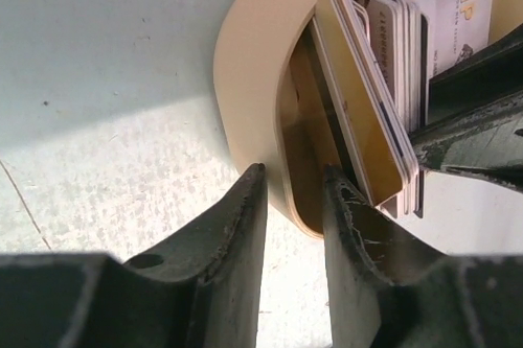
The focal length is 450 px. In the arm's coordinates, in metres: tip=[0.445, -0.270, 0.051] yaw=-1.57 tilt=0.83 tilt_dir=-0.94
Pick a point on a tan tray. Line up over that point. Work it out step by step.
Tan tray: pixel (272, 7)
Spot straight below the gripper: (230, 134)
Offset right in the image: about 0.001 m
Offset up in the image: about 0.052 m
Image right, in the arm's axes = (cos(yaw), sin(yaw)) = (cos(-1.57), sin(-1.57)) = (0.001, -1.000)
Image up, in the arm's axes = (-sin(yaw), cos(yaw)) = (1.000, 0.001)
Move = offset right * image right + offset up * image up = 0.001 * (0.001, -1.000) + 0.052 * (1.000, 0.001) = (0.052, -0.001) m
Target = tip + move = (0.445, -0.270) + (0.052, -0.001) = (0.497, -0.271) m
Distance to move = sqrt(0.052^2 + (-0.001)^2) = 0.052 m
Lined up before moving (within 0.02 m)? 0.052 >= 0.02, so no
